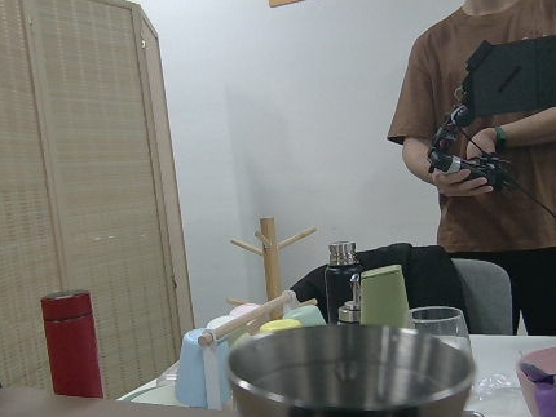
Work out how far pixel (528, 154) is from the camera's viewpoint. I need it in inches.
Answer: 56.5 inches.
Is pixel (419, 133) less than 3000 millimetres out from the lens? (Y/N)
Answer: Y.
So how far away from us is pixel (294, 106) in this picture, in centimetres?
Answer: 267.7 centimetres.
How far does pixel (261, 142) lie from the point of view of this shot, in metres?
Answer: 2.747 metres.
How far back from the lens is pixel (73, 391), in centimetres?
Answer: 80.0 centimetres.
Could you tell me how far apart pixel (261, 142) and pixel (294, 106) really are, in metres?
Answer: 0.220 metres.
